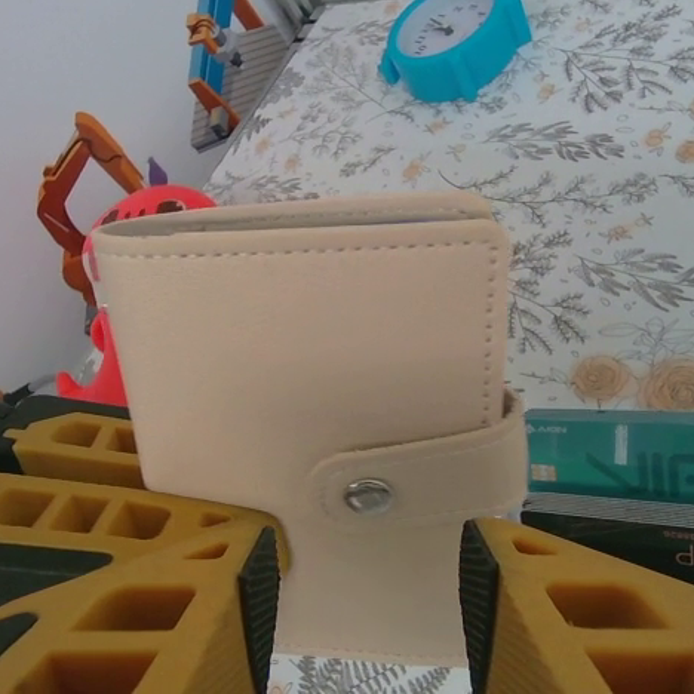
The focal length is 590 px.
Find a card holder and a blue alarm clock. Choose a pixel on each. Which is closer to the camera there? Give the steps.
Card holder: pixel (313, 346), depth ≈ 10.8 cm
Blue alarm clock: pixel (458, 34), depth ≈ 48.0 cm
Depths: 10.8 < 48.0
Closer to the camera: card holder
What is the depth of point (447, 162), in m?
0.459
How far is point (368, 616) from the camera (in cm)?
13.2
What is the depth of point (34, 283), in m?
0.590
